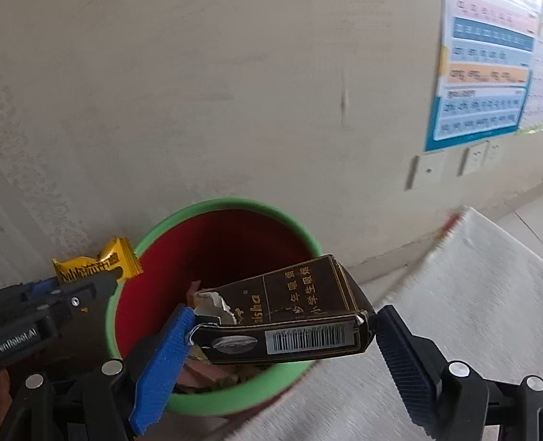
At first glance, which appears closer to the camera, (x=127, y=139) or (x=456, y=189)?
(x=127, y=139)

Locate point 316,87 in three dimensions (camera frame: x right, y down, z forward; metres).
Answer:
(0.062, -0.188, 0.380)

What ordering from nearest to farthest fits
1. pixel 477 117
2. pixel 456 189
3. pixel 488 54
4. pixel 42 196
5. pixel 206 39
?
pixel 206 39, pixel 42 196, pixel 488 54, pixel 477 117, pixel 456 189

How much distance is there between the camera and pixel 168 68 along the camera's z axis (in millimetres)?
303

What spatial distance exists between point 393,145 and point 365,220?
0.183 metres

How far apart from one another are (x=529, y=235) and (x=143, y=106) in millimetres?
1236

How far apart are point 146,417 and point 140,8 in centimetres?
36.1

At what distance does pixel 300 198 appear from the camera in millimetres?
514

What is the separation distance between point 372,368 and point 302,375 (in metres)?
0.061

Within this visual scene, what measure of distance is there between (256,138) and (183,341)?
1.149ft

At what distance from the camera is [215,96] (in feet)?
1.144

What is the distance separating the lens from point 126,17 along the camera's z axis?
0.242 metres

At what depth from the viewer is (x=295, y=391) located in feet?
0.711

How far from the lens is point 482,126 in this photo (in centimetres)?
52.8

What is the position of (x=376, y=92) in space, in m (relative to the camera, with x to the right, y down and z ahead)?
(0.163, -0.204, 0.411)

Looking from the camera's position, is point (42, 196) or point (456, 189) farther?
point (456, 189)

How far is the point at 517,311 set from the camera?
225 millimetres

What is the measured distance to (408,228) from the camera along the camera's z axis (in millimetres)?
692

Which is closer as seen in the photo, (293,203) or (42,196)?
(42,196)

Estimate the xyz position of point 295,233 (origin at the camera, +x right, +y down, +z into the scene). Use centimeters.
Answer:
(2.5, 1.4, 30.8)

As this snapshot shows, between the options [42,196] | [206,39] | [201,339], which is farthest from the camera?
[42,196]

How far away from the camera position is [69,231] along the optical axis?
1.308 ft

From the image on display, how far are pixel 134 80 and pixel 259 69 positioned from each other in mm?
157
